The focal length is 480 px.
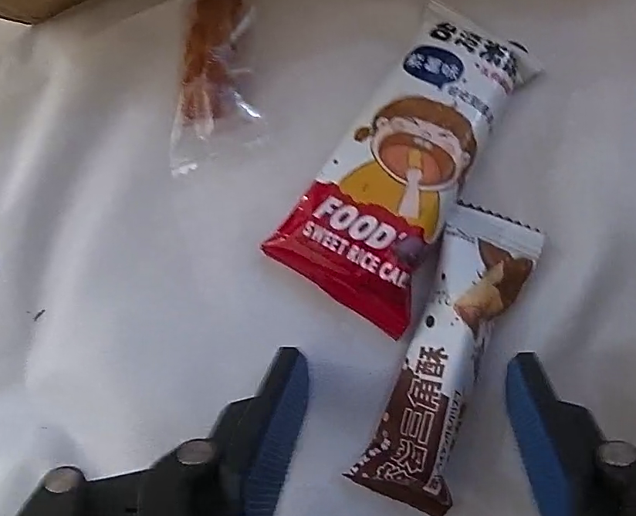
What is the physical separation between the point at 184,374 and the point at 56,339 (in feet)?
0.16

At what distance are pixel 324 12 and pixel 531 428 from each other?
0.455ft

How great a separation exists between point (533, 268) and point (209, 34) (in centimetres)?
12.8

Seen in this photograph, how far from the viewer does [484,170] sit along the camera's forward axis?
0.442ft

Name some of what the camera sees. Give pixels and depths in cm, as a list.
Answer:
- brown-and-white snack bar [430, 426]: 11.3 cm
- orange snack [218, 71]: 14.5 cm
- red-and-white rice cake packet [395, 194]: 12.2 cm

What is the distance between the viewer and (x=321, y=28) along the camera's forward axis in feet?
0.47

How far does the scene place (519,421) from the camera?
0.309 feet

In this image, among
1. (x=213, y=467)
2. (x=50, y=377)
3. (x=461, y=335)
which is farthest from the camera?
(x=50, y=377)

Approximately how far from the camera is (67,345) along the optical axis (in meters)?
0.14

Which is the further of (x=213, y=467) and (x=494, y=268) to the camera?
(x=494, y=268)

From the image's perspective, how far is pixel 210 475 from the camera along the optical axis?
0.253 feet

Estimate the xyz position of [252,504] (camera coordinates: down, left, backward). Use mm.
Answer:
(43, 13, -75)

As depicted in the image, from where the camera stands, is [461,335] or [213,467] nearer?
[213,467]

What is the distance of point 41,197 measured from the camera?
0.14 meters

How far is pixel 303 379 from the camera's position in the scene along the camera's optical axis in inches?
4.69

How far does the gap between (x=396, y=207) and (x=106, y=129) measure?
100 mm

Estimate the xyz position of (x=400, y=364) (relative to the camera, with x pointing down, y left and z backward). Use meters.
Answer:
(0.030, -0.022, -0.129)

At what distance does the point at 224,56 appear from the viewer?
0.477ft
